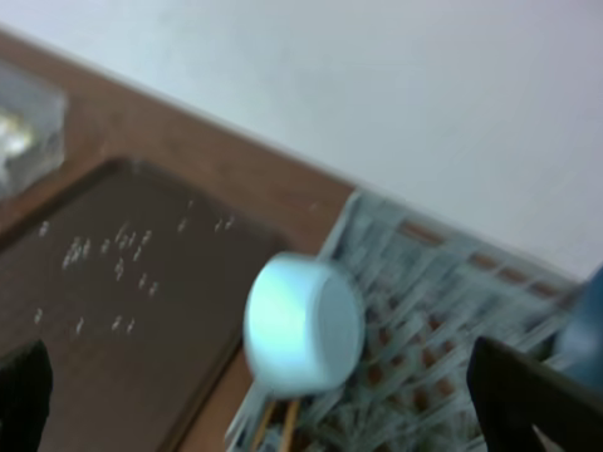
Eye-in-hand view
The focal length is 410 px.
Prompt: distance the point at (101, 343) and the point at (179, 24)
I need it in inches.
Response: Roughly 19.6 inches

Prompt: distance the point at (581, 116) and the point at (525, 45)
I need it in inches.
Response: Roughly 4.6 inches

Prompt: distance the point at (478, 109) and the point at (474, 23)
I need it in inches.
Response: Roughly 4.4 inches

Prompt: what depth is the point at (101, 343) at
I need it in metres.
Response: Roughly 0.395 metres

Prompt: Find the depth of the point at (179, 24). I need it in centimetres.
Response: Roughly 62.6 centimetres

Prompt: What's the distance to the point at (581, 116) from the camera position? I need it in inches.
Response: Roughly 21.4 inches

